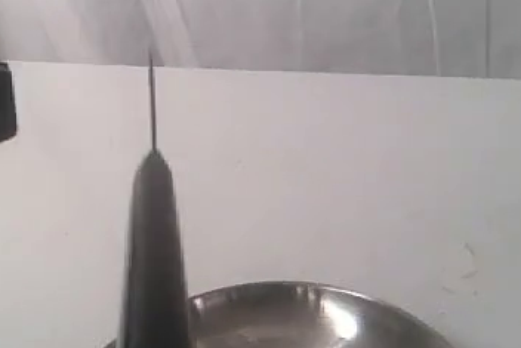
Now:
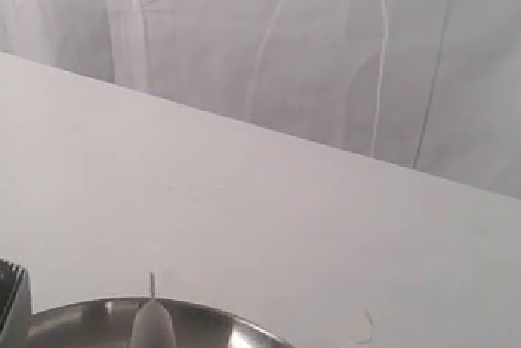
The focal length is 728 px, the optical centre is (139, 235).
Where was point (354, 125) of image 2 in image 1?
[413, 46]
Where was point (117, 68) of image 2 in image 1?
[161, 49]
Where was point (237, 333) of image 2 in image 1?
[327, 301]
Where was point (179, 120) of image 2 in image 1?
[232, 89]
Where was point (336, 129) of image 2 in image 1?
[396, 55]
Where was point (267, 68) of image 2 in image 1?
[310, 11]
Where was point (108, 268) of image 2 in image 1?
[193, 260]
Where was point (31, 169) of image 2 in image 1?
[100, 176]
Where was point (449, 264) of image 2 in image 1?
out of view
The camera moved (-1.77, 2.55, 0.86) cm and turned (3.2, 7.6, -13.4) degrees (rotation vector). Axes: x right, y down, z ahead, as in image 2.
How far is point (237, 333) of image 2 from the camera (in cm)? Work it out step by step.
In image 1: (327, 301)
Lens distortion: small
Corrected for the turn = (327, 301) rotated by (-3.2, -7.6, 13.4) degrees = (204, 370)
Parallax in y = 370 - 333 = 37 px
Pixels from centre = 370 - 235 = 135 px
Depth = (focal length * move down - pixels from centre * move ahead) / parallax = (728 * 2.55 - 135 * 0.86) / 37 = (1856.4 - 116.1) / 37 = 1740.3 / 37 = 47.0 cm
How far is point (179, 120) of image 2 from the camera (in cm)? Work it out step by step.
In image 1: (232, 89)
Lens distortion: small
Corrected for the turn = (232, 89) rotated by (-3.2, -7.6, 13.4) degrees = (161, 146)
Parallax in y = 146 - 120 = 26 px
Pixels from centre = 146 - 235 = -89 px
Depth = (focal length * move down - pixels from centre * move ahead) / parallax = (728 * 2.55 - (-89) * 0.86) / 26 = (1856.4 - (-76.54)) / 26 = 1932.94 / 26 = 74.3 cm
